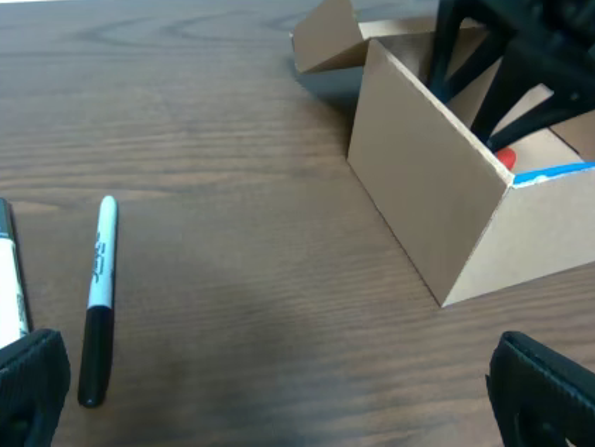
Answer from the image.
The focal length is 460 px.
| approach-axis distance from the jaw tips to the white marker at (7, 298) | 11.9 centimetres |
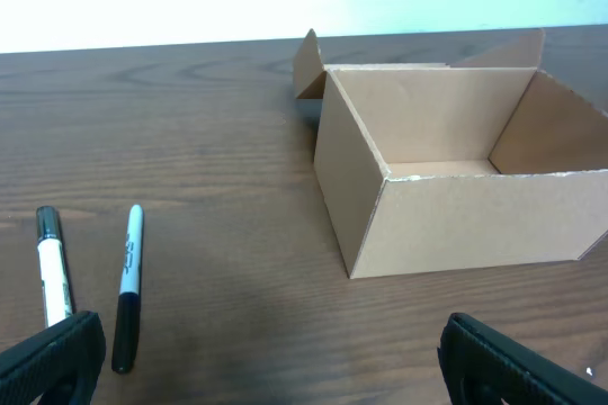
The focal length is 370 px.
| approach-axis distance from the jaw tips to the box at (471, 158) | 29.5 centimetres |
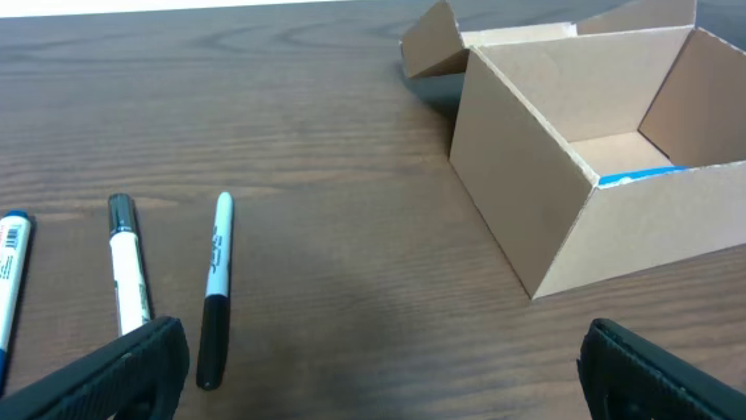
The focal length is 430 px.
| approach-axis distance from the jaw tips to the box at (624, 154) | 27.2 centimetres |
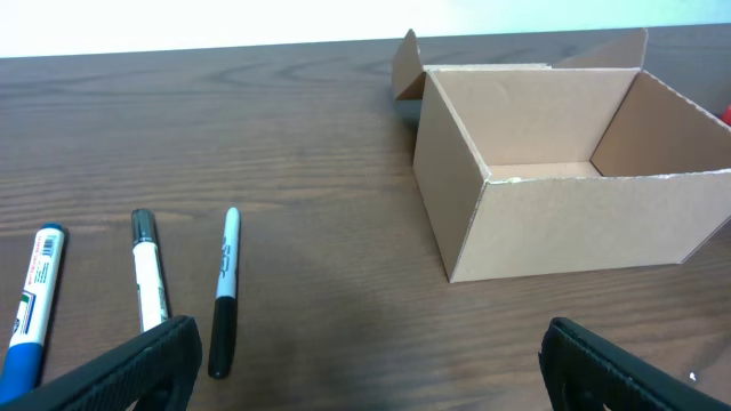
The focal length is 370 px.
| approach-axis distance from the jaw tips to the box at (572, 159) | 29.5 centimetres |
